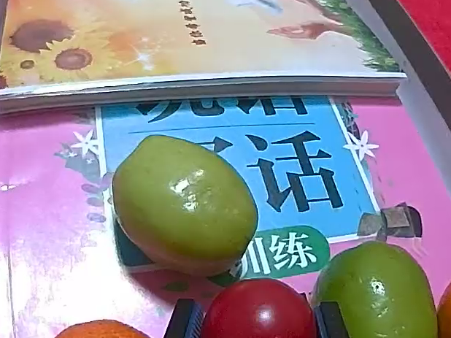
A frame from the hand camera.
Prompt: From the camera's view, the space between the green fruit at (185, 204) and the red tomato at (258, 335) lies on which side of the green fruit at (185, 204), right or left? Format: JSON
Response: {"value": "right"}

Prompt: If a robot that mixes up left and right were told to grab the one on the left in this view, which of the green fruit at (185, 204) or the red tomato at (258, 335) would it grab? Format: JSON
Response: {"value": "the red tomato"}

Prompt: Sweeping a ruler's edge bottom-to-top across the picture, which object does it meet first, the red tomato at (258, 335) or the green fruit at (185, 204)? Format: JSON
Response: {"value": "the red tomato"}

